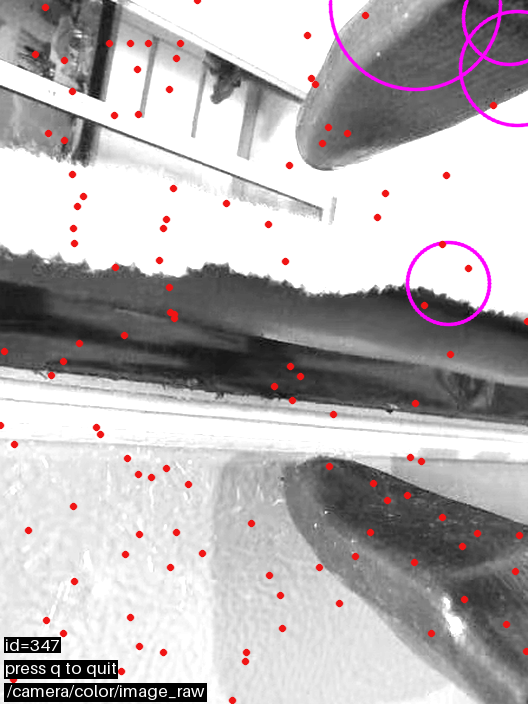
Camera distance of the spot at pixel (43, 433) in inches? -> 3 inches
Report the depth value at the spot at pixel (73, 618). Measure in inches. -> 3 inches
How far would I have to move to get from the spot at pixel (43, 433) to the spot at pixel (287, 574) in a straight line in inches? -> 2 inches
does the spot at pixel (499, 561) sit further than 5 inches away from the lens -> no
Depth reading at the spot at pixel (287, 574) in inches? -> 4 inches
